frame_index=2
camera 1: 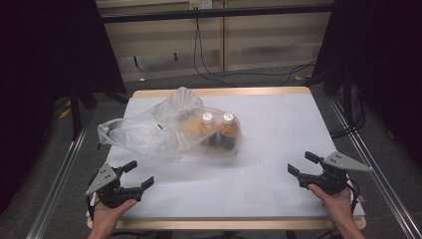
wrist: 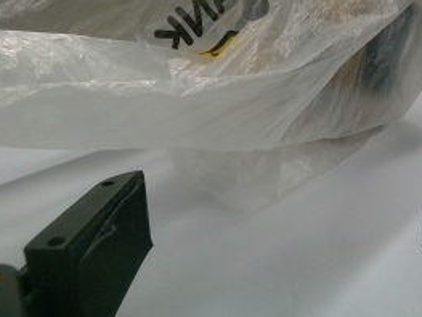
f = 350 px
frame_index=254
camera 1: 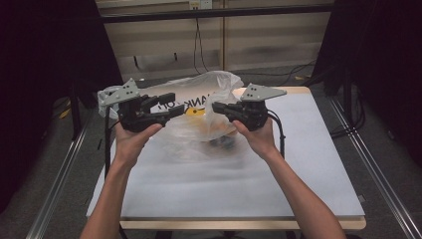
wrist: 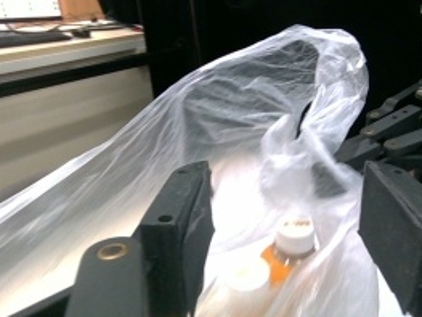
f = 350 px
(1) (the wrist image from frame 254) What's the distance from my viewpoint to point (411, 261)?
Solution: 6.9 cm
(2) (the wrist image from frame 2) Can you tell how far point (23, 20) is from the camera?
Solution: 22.5 cm
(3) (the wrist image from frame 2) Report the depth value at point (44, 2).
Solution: 22.9 cm
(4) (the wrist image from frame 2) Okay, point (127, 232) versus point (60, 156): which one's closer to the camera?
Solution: point (127, 232)
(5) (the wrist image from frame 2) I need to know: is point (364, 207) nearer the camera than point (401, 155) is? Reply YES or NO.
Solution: YES
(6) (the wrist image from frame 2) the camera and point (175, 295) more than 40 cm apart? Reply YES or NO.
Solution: NO
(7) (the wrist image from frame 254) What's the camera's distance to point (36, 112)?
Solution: 148.4 cm
